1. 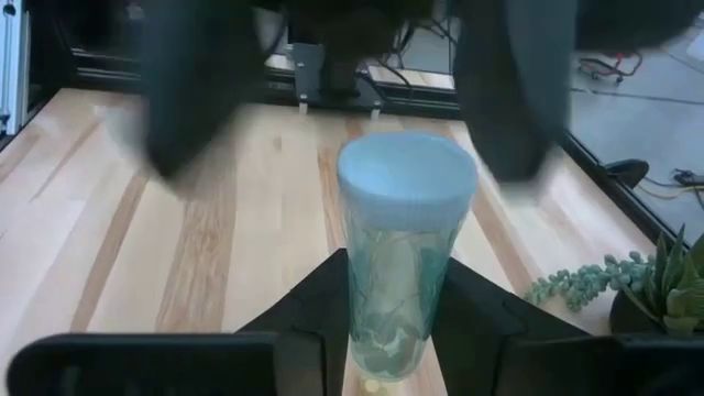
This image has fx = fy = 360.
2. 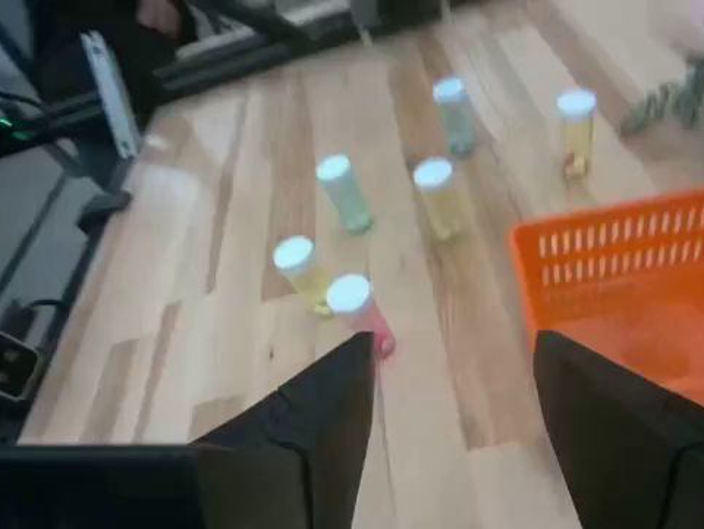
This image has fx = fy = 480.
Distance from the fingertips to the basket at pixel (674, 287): 9.2 inches.
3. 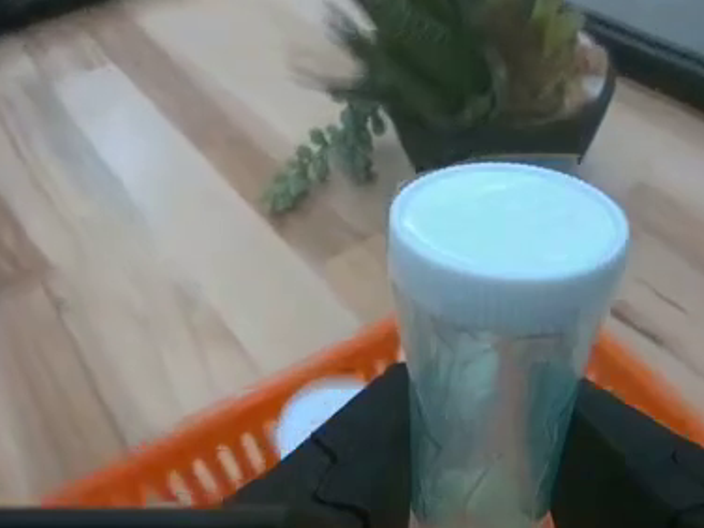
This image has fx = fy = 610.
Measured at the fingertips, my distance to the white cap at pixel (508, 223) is 1.7 inches.
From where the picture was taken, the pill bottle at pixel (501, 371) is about 3.0 inches away.
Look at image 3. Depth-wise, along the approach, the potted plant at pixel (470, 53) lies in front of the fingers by 5.6 inches.
